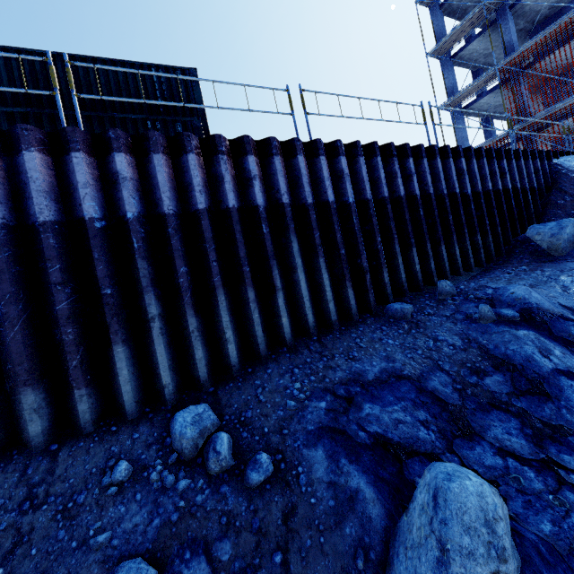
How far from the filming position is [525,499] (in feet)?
8.79

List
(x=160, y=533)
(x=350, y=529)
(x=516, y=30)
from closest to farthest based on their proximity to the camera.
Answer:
(x=350, y=529)
(x=160, y=533)
(x=516, y=30)

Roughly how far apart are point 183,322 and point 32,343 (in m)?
1.77

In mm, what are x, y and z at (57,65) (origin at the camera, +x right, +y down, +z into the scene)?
(-6550, -6345, 8203)

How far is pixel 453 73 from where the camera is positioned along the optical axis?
21.9m

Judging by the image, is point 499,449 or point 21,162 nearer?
point 499,449

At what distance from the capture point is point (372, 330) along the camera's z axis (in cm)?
527

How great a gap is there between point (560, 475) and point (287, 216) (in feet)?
15.5

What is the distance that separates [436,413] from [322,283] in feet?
8.86

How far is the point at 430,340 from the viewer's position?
4797 mm

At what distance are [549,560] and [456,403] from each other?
1753 millimetres

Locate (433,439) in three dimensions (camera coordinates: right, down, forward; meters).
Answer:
(1.71, 1.79, 3.35)

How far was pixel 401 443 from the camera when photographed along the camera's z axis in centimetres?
332

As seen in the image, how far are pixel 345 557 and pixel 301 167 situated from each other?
17.8 ft

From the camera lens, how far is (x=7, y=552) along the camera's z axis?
8.73ft

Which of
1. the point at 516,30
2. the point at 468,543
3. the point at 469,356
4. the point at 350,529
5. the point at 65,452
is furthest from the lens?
the point at 516,30

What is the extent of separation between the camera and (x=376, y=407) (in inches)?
148

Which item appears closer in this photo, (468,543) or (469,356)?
(468,543)

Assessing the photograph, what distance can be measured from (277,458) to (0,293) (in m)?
3.80

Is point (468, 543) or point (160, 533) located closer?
point (468, 543)

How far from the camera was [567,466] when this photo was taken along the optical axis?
2.93 metres

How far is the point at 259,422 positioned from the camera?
3.75 meters

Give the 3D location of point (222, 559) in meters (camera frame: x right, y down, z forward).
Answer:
(-0.59, 2.49, 2.62)
